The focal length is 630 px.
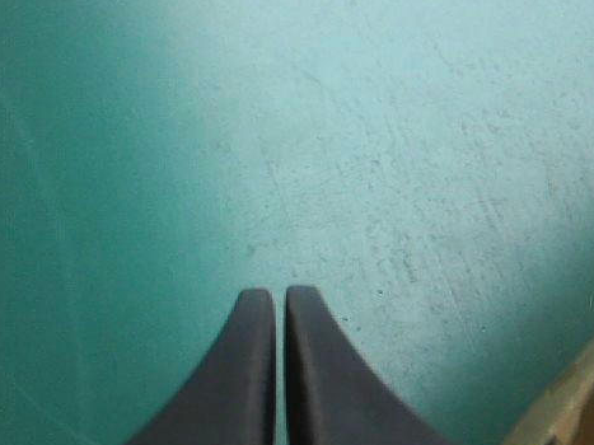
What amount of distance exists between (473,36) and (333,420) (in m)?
0.468

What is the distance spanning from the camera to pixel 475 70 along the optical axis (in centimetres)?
48.2

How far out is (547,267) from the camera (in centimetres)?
44.0

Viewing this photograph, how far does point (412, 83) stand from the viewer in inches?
18.80

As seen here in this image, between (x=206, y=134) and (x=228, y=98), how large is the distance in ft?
0.110

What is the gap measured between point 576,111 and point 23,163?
40.8cm

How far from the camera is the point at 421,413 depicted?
41.0 centimetres

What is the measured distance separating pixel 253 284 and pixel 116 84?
0.186 m

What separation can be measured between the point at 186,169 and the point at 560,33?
310mm

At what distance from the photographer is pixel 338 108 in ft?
1.540

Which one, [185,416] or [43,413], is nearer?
[185,416]

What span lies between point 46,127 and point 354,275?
24.8 centimetres

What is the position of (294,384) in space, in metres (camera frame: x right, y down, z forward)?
(0.000, 0.024, 0.098)

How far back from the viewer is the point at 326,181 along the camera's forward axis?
45.3 centimetres

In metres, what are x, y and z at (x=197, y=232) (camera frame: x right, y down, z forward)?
(-0.069, 0.007, 0.438)

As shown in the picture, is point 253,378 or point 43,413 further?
point 43,413

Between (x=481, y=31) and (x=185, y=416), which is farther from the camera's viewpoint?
(x=481, y=31)

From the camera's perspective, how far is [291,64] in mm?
479

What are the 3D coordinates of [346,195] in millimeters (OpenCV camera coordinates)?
(35, -20, 450)

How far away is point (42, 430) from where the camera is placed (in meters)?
0.400

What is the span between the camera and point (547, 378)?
0.419m
